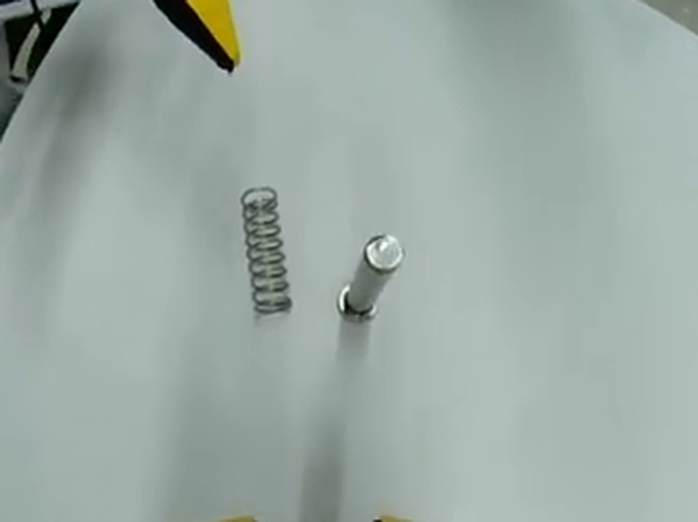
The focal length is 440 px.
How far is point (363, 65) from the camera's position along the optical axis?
0.235 metres

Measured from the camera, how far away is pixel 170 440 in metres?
0.151

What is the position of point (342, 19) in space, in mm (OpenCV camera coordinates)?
(0, -154, 250)

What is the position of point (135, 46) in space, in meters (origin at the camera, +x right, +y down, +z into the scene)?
(-0.125, -0.139, 0.227)

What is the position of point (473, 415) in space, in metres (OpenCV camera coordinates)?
(0.053, 0.062, 0.170)

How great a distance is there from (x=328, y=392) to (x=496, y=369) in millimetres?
73

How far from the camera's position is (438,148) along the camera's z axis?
218 millimetres

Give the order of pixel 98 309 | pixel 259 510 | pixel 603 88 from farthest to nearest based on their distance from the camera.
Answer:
pixel 603 88, pixel 98 309, pixel 259 510

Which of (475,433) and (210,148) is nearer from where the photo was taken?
(475,433)

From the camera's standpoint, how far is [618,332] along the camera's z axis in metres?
0.195

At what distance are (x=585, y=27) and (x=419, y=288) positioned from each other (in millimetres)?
299

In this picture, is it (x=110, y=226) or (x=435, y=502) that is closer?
(x=435, y=502)

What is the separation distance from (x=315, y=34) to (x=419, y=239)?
0.144m

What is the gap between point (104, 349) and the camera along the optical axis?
16.0cm

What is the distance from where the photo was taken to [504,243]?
0.202m

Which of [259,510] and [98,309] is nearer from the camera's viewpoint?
[259,510]

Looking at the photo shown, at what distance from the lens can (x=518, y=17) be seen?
0.282 meters

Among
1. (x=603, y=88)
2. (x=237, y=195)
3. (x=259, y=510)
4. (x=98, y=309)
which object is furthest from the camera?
(x=603, y=88)

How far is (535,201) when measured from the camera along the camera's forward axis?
8.45 inches

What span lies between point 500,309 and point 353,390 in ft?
0.249

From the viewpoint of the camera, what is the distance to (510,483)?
0.161 m

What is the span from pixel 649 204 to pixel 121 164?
0.303 meters

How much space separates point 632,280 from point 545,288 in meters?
0.064
